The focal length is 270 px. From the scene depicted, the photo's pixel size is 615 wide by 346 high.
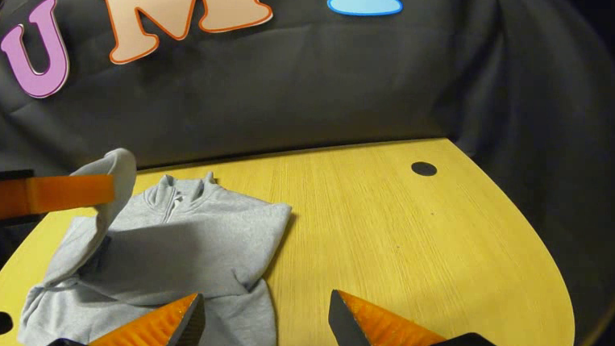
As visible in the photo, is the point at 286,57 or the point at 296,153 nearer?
the point at 286,57

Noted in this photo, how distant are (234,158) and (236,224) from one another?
28.0 cm

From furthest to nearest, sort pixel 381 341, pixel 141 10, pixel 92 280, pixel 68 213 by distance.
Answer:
pixel 68 213 > pixel 141 10 > pixel 92 280 > pixel 381 341

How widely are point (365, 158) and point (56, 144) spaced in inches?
32.68

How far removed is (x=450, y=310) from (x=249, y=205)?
361 mm

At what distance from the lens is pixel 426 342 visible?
3.21 inches

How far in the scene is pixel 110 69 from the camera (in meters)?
0.419

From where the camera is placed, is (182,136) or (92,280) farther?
(182,136)

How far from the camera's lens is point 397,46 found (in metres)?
0.503

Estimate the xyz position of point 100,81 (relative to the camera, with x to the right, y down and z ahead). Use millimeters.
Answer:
(-468, -262, 424)

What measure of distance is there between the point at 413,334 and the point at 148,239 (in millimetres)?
407

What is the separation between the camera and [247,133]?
0.571 meters

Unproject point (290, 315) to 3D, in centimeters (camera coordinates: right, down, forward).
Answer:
(-1.2, 17.6, 24.3)

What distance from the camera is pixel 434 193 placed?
44.5 cm

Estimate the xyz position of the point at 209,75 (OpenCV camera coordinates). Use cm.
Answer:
(-19.8, -24.1, 48.7)

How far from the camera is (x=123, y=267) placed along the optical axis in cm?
28.7

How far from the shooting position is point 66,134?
18.07 inches

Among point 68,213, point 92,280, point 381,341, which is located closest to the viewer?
point 381,341

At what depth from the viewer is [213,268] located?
0.295 m

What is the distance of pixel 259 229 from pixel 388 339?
30.3 cm

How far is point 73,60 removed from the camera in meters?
0.365

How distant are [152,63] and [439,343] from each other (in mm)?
640

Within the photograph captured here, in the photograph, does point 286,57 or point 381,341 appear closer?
point 381,341
